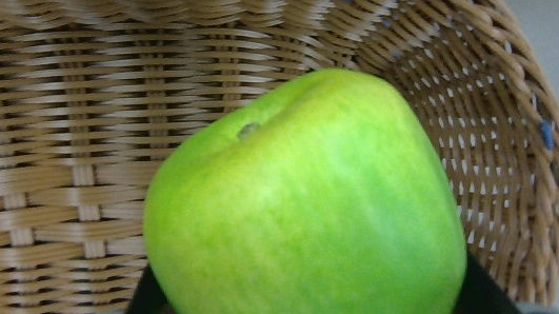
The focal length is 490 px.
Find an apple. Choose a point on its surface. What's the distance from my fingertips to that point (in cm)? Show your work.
Where the fingertips would meet: pixel (307, 266), depth ~ 16.0 cm
Apple: pixel (301, 221), depth ~ 11.6 cm
Forward = object depth - fingertip depth = 11.6 - 16.0 = -4.4 cm
Right of the fingertips ~ -0.5 cm
Down from the fingertips ~ -2.6 cm
Total distance = sqrt(forward**2 + right**2 + down**2) = sqrt((-4.4)**2 + (-0.5)**2 + (-2.6)**2) = 5.1 cm
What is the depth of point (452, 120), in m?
0.220
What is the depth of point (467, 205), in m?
0.220
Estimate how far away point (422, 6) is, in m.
0.192
